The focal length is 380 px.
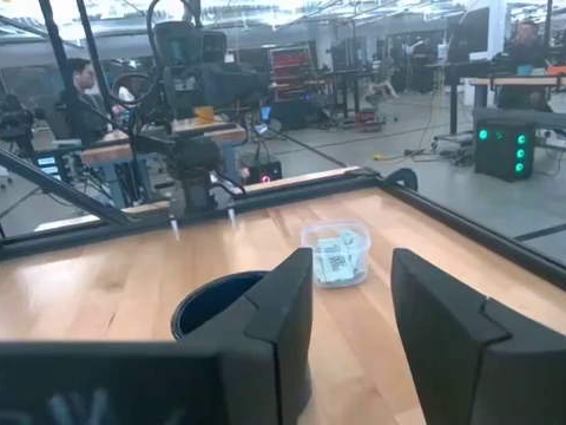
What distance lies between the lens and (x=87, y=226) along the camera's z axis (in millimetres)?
727

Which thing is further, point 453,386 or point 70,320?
point 70,320

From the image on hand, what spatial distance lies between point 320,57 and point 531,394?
4.789 m

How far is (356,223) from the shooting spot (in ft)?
2.068

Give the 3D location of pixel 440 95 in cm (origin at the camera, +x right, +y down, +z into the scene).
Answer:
(186.0, -138.4, 431.9)

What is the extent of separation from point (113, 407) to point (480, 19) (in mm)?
4296

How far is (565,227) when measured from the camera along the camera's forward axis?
2.181m

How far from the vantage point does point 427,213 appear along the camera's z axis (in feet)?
2.061

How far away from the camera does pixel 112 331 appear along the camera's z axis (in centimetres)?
42.6

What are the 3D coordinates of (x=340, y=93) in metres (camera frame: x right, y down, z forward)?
(0.707, -1.447, 4.592)

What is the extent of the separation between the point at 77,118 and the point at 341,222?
186.3cm

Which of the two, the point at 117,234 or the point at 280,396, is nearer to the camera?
the point at 280,396

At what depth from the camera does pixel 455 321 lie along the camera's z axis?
0.213 feet

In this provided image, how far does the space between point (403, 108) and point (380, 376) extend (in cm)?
468.2

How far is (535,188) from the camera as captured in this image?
2770mm

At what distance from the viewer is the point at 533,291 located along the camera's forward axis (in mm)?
390

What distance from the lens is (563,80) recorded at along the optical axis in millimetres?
2342

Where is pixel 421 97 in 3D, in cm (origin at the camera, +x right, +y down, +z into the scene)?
(170.3, -141.0, 451.4)

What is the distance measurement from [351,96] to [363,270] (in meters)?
4.481

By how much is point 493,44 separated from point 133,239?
379.2 centimetres

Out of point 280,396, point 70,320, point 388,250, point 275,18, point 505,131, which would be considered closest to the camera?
point 280,396

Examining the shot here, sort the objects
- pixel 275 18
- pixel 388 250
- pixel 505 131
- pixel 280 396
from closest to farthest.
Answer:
pixel 280 396
pixel 388 250
pixel 505 131
pixel 275 18

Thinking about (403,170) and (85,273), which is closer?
(85,273)
